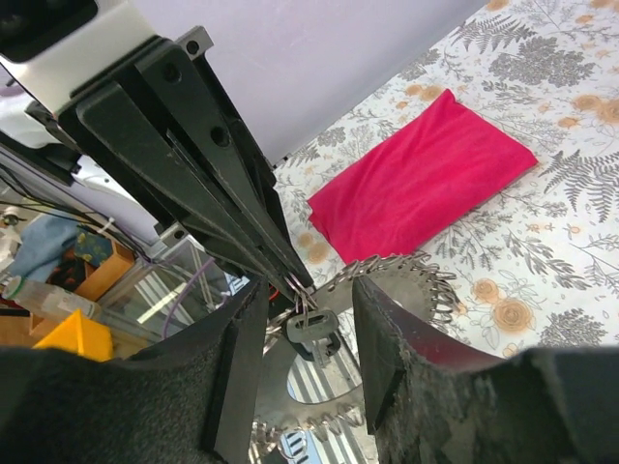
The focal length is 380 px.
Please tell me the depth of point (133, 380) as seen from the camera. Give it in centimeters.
4cm
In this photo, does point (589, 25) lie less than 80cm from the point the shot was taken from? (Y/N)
Y
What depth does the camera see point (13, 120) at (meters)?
0.38m
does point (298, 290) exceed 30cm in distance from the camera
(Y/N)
N
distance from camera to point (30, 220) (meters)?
1.16m
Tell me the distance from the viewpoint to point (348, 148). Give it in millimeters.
703mm
